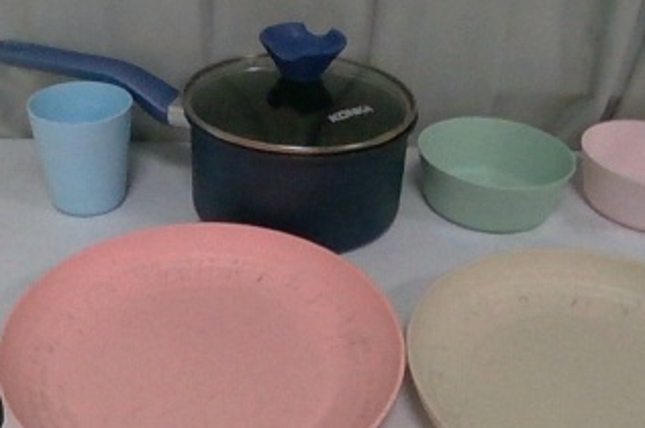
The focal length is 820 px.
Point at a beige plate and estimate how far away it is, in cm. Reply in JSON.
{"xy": [548, 353], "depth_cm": 48.3}
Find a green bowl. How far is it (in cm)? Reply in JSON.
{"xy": [488, 153], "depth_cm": 67.7}
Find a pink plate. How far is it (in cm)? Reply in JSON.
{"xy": [192, 363], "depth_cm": 47.5}
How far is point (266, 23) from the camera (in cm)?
64.4
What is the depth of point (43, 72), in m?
0.651
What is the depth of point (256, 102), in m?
0.578
